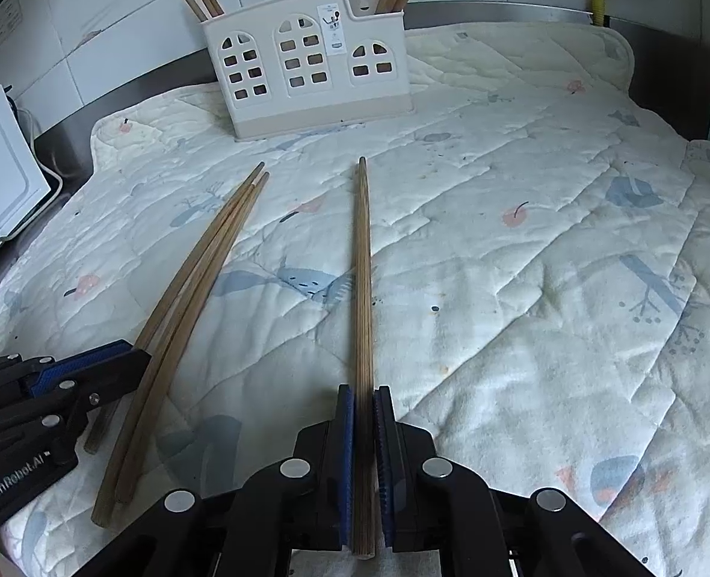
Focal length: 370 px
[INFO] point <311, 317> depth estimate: 0.162 m
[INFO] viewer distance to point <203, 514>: 0.063 m
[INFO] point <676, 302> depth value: 0.124 m
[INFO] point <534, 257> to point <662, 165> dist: 0.182 m
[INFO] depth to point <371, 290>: 0.166 m
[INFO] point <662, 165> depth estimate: 0.205 m
